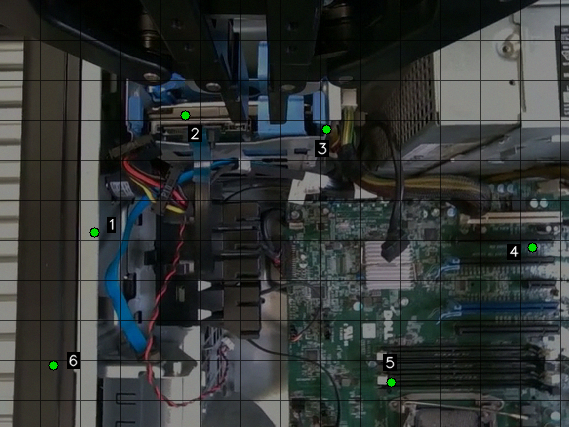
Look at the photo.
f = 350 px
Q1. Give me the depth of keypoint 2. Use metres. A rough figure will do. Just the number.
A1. 0.20

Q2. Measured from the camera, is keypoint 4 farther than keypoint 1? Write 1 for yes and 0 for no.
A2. 1

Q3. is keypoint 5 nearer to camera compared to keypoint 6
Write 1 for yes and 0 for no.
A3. 0

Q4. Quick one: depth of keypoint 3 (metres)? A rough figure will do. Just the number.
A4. 0.20

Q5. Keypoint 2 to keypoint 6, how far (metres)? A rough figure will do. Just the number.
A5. 0.15

